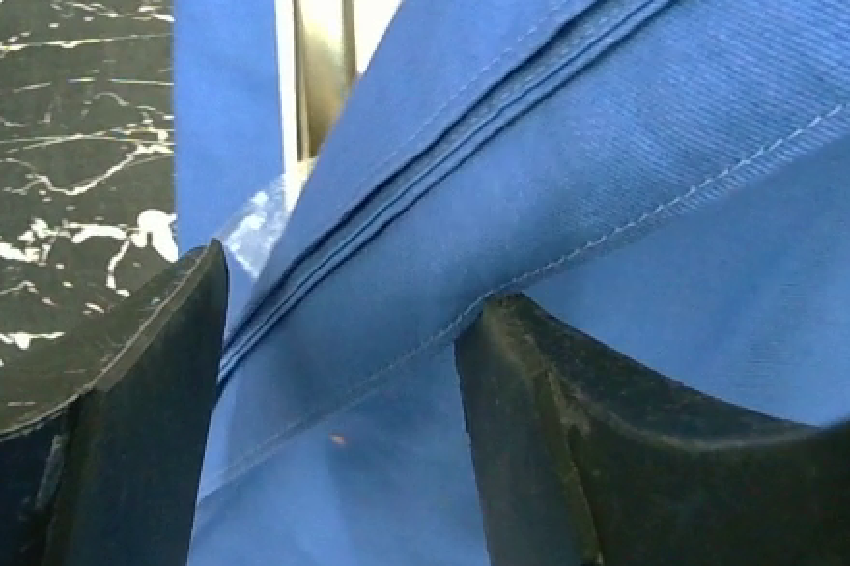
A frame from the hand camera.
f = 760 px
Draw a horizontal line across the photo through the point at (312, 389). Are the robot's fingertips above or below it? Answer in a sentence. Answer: In the photo, the robot's fingertips are above the point at (312, 389).
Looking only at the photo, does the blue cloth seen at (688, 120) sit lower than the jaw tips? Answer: No.
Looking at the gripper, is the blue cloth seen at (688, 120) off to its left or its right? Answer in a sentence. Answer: For alignment with the blue cloth seen at (688, 120), the direction of travel is right.
